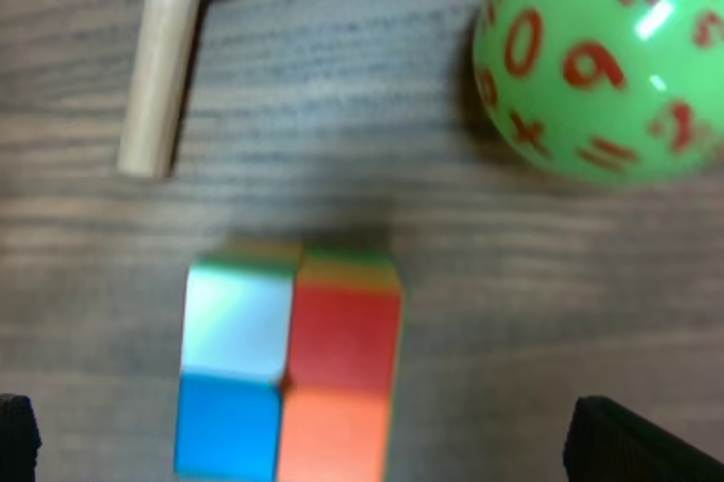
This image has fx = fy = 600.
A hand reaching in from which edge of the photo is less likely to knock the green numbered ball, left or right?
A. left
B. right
A
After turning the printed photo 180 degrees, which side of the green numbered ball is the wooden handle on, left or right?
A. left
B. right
B
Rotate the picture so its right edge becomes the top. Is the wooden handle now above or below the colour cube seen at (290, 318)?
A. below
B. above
A
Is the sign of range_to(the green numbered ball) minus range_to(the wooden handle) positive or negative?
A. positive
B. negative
B
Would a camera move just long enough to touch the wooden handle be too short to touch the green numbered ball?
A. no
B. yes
A
